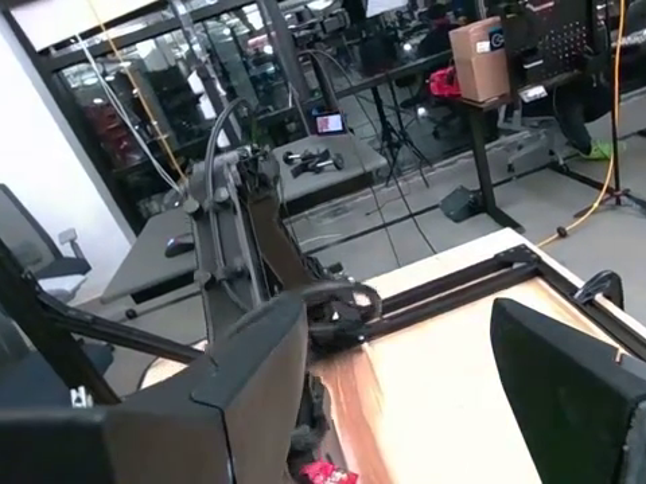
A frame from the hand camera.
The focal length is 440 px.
### Quick one: depth of the spot at (141, 36)?
Around 3.23 m.

### Compare the depth of the spot at (335, 183) and the spot at (354, 59); which is closer to the camera?
The spot at (335, 183).

### depth from camera for the spot at (516, 188)
Around 2.95 m.

### Please tell me the depth of the spot at (591, 214) as seen from the camera.
Around 2.33 m.

### Depth ordering question: the spot at (67, 264) in front of the spot at (329, 171) relative to the camera? Write 1 for yes and 0 for no.
0

